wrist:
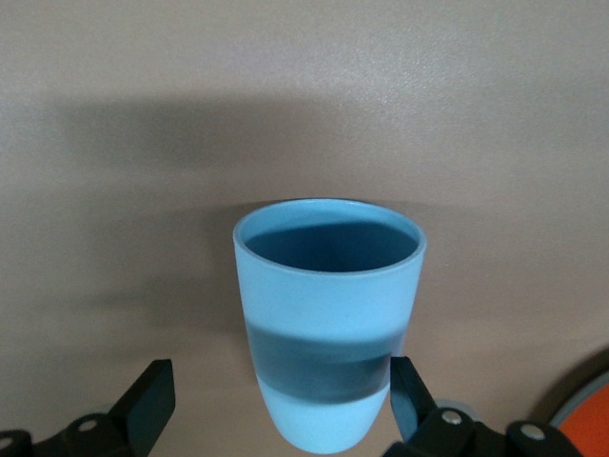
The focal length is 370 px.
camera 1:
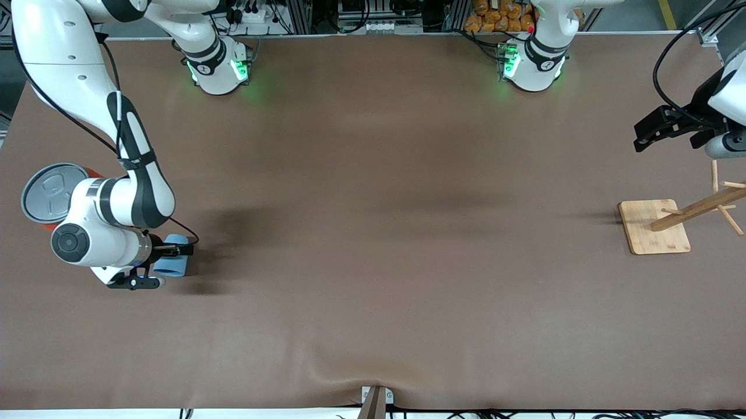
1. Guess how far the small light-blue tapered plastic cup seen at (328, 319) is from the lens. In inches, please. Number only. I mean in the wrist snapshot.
5.2
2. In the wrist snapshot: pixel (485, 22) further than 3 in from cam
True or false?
True
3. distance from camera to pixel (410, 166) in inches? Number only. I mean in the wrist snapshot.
7.1
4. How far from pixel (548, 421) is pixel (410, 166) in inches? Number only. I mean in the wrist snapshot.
7.5
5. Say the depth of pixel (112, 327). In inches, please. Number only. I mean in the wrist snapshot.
8.1
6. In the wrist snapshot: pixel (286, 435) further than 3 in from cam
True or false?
True
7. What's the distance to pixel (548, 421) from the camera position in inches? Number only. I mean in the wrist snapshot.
9.1
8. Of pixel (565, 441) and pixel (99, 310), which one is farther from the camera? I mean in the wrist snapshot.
pixel (99, 310)
